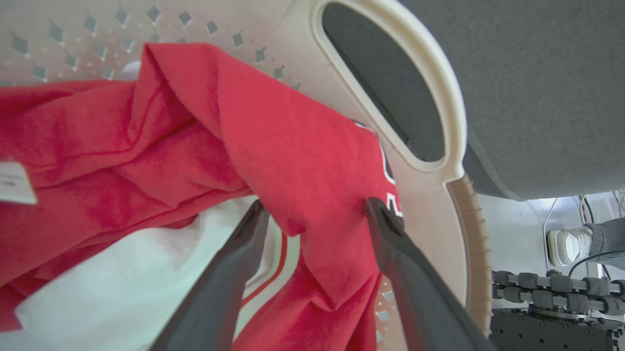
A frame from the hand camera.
Question: Out of the surface at <436, 248> and the surface at <548, 70>, which one is the farther away?
Answer: the surface at <548, 70>

Question: So how much further back is the surface at <501, 206> than the surface at <400, 79>, then, in cm?
Answer: 28.4 cm

Question: Depth reading at the surface at <322, 73>, in cm?
Answer: 12.1 cm

Question: Can you tell if the surface at <538, 155> is more than 10 cm away from the camera?
Answer: yes

Question: What's the z-distance of the surface at <460, 263> from the camera, in cm?
Answer: 12.8 cm

Question: If you stretched a string from the surface at <460, 263> straight to the surface at <400, 79>, how long would it be, in cm?
Answer: 17.2 cm

Question: Distance from the surface at <501, 206> to the surface at <548, 70>, in cm?
Answer: 43.9 cm

